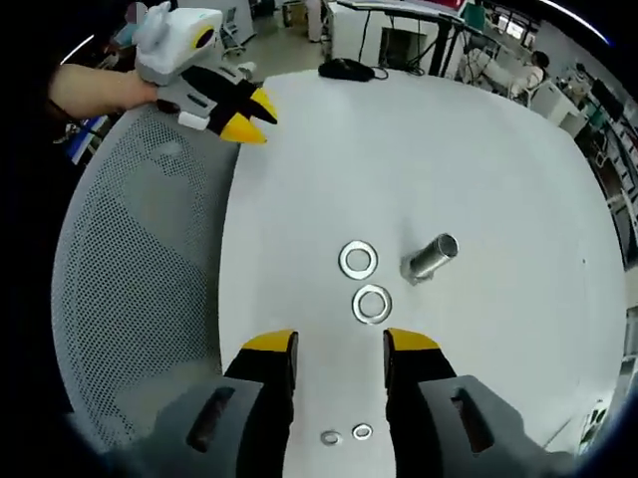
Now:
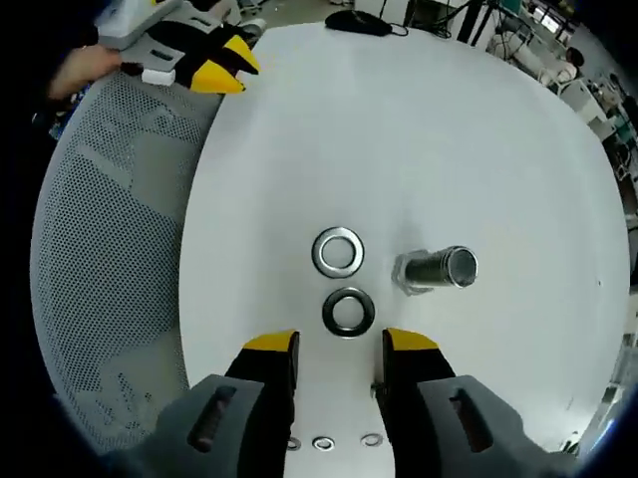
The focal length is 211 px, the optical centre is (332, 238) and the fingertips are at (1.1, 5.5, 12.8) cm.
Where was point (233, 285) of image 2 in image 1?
[272, 296]
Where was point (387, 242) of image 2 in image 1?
[394, 246]
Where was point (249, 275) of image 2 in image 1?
[286, 286]
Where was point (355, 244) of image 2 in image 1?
[369, 252]
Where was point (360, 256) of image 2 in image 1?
[374, 260]
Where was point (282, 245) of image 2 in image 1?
[309, 261]
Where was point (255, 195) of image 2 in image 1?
[284, 223]
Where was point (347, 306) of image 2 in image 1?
[370, 300]
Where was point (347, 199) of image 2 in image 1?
[359, 220]
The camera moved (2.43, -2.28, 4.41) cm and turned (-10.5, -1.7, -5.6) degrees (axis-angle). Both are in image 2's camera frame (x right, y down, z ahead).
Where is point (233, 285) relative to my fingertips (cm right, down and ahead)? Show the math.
In image 1: (272, 296)
Lens distortion: too large to triangulate
Estimated depth ≈ 14.5 cm
Right of the camera ≈ -7.5 cm
Down from the camera ≈ 3.6 cm
From the fingertips = (right, down, depth) - fingertips = (-7.5, 3.6, 14.5) - (1.1, 5.5, 12.8) = (-8.6, -1.9, 1.7) cm
Between the fingers? no
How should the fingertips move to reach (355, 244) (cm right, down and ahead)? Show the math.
In image 1: (369, 252)
Lens distortion: small
Without the rotation = (369, 252) rotated by (10.5, 1.7, 5.6) degrees = (376, 217)
Disparity in y = 217 - 244 = -27 px
Pixels from centre = 217 - 238 = -21 px
Depth = (focal length × move down - pixels from centre × move ahead) / disparity = (211 × (-2.28) - (-21) × 4.41) / (-27) = (-481.08 - (-92.61)) / (-27) = -388.47 / (-27) = 14.4 cm
Right of the camera = (x - centre x) × depth / focal length = (355 - 332) × 14.4 / 211 = 1.6 cm
Down from the camera = (y - centre y) × depth / focal length = (244 - 238) × 14.4 / 211 = 0.4 cm
From the fingertips = (right, down, depth) - fingertips = (1.6, 0.4, 14.4) - (1.1, 5.5, 12.8) = (0.5, -5.1, 1.6) cm
Between the fingers? no
